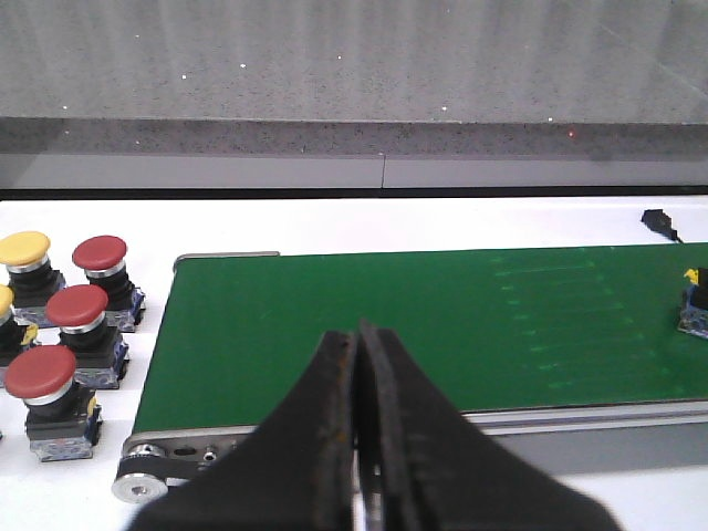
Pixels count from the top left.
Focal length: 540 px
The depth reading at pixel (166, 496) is 5.4 centimeters.
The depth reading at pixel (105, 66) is 65.2 centimeters.
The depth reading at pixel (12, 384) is 31.2 centimeters.
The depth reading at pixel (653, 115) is 58.5 centimeters.
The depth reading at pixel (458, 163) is 60.3 centimeters.
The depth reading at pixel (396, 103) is 59.4 centimeters.
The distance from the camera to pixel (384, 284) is 39.9 centimeters.
